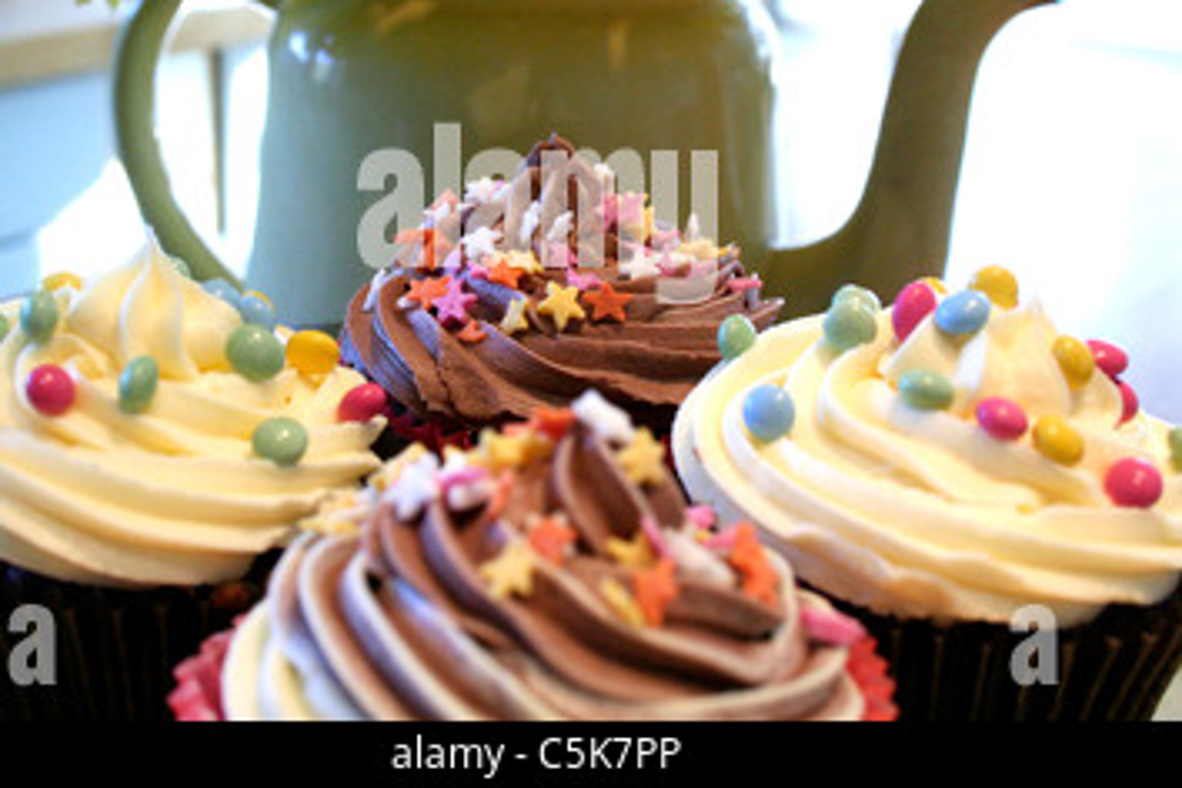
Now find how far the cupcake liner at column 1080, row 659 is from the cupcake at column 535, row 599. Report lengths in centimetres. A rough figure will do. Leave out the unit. 8
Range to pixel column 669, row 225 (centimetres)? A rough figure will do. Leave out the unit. 36
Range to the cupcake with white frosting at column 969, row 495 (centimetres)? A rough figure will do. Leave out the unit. 30
